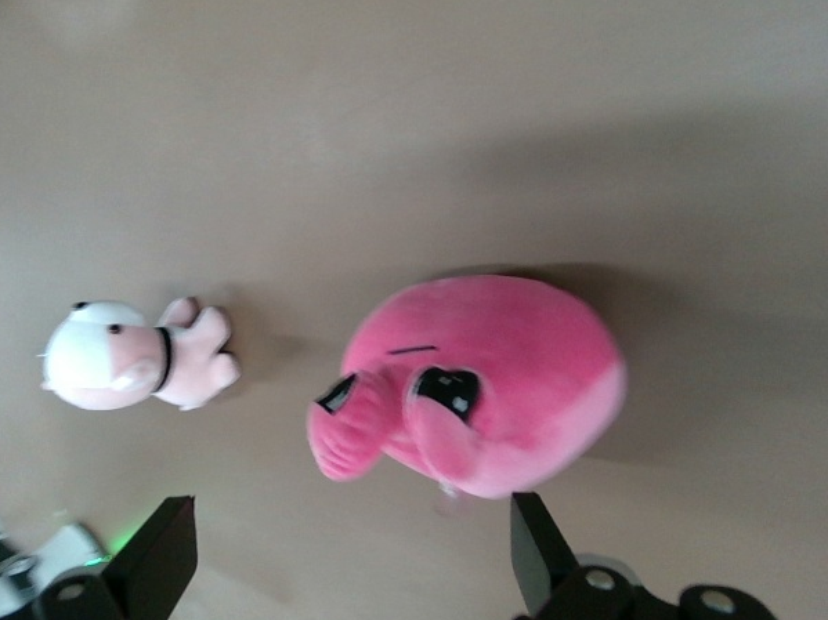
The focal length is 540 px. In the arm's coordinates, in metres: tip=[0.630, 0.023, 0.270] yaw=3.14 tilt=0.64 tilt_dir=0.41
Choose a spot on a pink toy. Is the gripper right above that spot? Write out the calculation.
Pink toy: at (496, 376)
Where the gripper would land: (562, 303)
Gap right in the image: about -0.008 m
Gap up in the image: about -0.017 m
Image right, in the arm's axes = (cos(yaw), sin(yaw)) = (cos(3.14), sin(3.14)) = (-1.000, 0.002)
Image up, in the arm's axes = (-sin(yaw), cos(yaw)) = (-0.002, -1.000)
Move = gap right * image right + gap up * image up = -0.008 * (-1.000, 0.002) + (-0.017) * (-0.002, -1.000) = (0.008, 0.017) m
Goal = tip + move = (0.630, 0.023) + (0.008, 0.017) = (0.638, 0.040) m
Length of the move = sqrt(0.008^2 + 0.017^2) = 0.019 m
Lined up (within 0.02 m)? 0.019 < 0.02, so yes
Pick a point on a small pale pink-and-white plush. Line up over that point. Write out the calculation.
Small pale pink-and-white plush: at (123, 355)
Where the gripper would land: (562, 303)
Gap right in the image: about -0.389 m
Gap up in the image: about -0.106 m
Image right, in the arm's axes = (cos(yaw), sin(yaw)) = (cos(3.14), sin(3.14)) = (-1.000, 0.002)
Image up, in the arm's axes = (-sin(yaw), cos(yaw)) = (-0.002, -1.000)
Move = gap right * image right + gap up * image up = -0.389 * (-1.000, 0.002) + (-0.106) * (-0.002, -1.000) = (0.389, 0.105) m
Goal = tip + move = (0.630, 0.023) + (0.389, 0.105) = (1.019, 0.128) m
Length of the move = sqrt(0.389^2 + 0.105^2) = 0.403 m
Already lined up (within 0.02 m)? 0.403 >= 0.02, so no
